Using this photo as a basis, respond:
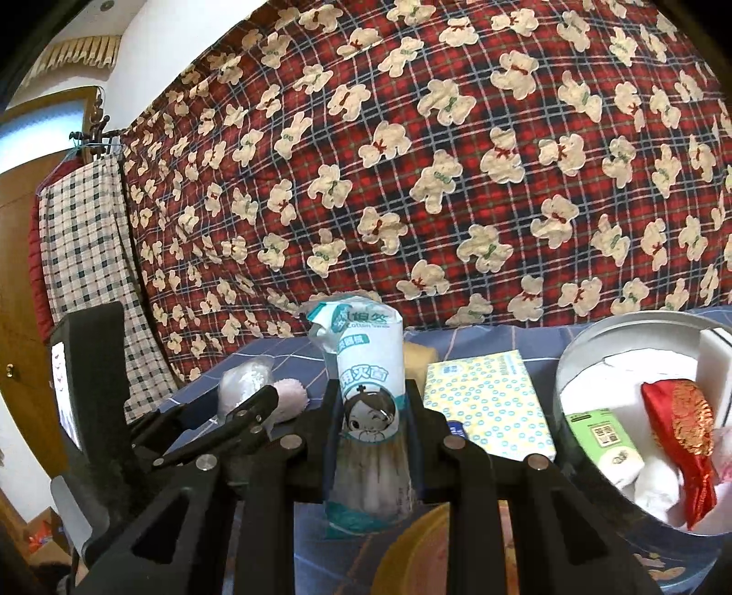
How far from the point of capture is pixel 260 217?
1.508 feet

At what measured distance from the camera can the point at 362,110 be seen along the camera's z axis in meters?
0.321

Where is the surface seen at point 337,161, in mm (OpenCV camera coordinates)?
(-47, -227, 370)

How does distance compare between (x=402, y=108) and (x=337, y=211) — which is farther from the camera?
(x=337, y=211)

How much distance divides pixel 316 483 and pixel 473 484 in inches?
1.59

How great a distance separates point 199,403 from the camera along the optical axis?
177 mm

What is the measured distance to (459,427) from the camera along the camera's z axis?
0.174m

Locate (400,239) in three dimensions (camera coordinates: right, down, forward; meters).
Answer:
(0.045, -0.108, 0.392)

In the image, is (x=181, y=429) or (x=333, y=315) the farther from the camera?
(x=181, y=429)

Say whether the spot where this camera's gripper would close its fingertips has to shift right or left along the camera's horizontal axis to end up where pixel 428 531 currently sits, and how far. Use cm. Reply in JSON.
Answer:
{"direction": "right", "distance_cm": 2.9}

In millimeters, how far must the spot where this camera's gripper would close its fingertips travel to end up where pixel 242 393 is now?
115

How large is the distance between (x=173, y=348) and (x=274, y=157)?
0.733 meters

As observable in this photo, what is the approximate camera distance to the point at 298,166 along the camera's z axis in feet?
1.296

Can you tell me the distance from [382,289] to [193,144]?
560mm

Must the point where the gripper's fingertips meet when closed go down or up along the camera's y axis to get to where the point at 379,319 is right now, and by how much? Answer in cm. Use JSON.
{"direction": "up", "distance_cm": 3.5}

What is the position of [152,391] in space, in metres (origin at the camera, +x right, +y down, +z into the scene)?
(-0.770, 0.269, 0.753)

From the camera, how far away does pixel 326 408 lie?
0.319 ft

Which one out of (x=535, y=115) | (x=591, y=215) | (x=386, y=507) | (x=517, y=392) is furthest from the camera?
(x=591, y=215)

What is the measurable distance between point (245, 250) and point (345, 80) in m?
0.362

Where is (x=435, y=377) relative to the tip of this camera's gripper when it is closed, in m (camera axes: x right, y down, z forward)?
(0.057, 0.018, 0.111)

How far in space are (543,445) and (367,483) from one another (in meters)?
0.118

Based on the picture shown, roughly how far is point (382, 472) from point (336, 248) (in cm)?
38.6

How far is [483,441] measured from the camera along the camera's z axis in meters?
0.155

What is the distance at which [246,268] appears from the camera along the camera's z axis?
52.5 cm

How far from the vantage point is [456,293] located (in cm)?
40.0

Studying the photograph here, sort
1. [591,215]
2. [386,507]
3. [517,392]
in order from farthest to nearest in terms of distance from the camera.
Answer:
1. [591,215]
2. [517,392]
3. [386,507]

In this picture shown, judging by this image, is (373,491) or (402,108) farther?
(402,108)
